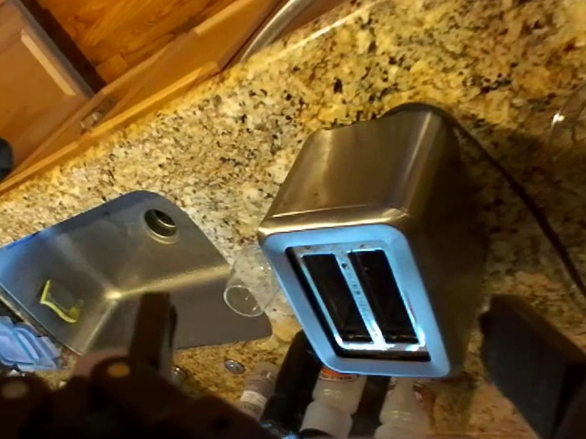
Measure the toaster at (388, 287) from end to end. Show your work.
True span ~ 31.2 cm
Endpoints: (340, 127), (415, 377)
Apparent span = sqrt((415 - 340)**2 + (377 - 127)**2) = 261 px
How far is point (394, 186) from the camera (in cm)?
57.7
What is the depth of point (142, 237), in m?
1.521
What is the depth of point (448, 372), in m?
0.666
